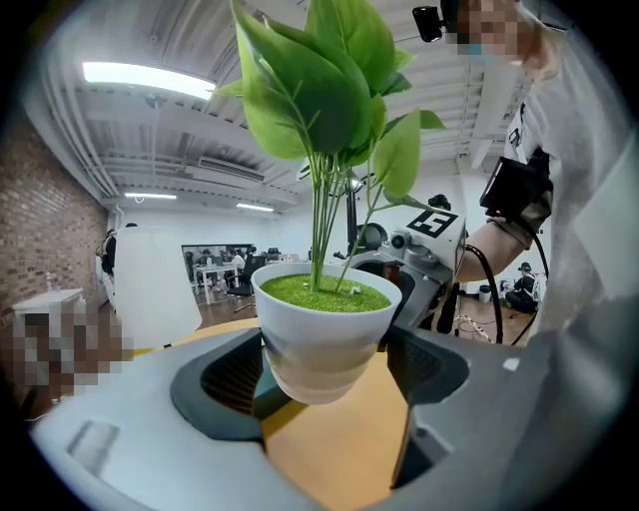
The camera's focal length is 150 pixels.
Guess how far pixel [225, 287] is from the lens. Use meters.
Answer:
3.747 meters
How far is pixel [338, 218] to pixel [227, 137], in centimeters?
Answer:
347.5 centimeters
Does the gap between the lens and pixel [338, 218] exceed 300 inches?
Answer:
no
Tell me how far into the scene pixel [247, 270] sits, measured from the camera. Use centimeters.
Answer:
264.4 centimeters
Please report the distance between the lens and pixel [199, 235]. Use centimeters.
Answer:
404.7 centimeters
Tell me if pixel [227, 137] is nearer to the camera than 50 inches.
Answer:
no
